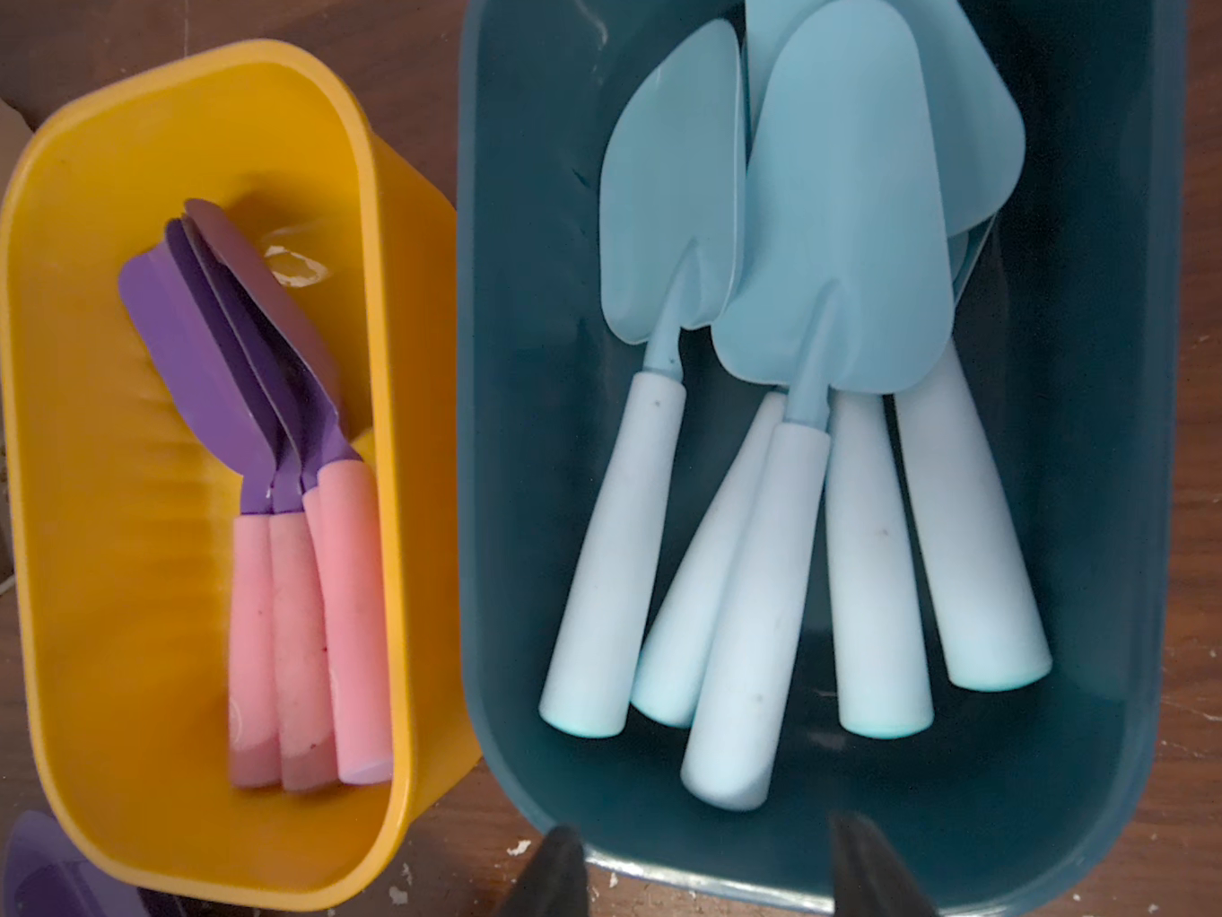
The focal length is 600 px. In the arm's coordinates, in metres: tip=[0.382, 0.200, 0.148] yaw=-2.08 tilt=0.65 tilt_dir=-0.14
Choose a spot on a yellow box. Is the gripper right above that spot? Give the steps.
Yellow box: pixel (77, 441)
Going straight down, the gripper lands at: (765, 741)
Gap right in the image ≈ -0.270 m
Gap up in the image ≈ 0.093 m
Image right, in the arm's axes = (cos(yaw), sin(yaw)) = (cos(-2.08), sin(-2.08)) = (-0.487, -0.873)
Image up, in the arm's axes = (-sin(yaw), cos(yaw)) = (0.873, -0.487)
Move = gap right × image right + gap up × image up = -0.270 × (-0.487, -0.873) + 0.093 × (0.873, -0.487) = (0.213, 0.190) m
Target = tip + move = (0.382, 0.200) + (0.213, 0.190) = (0.595, 0.390) m
Distance to move = √(0.213² + 0.190²) = 0.285 m
Lined up (within 0.02 m)? 0.285 ≥ 0.02, so no
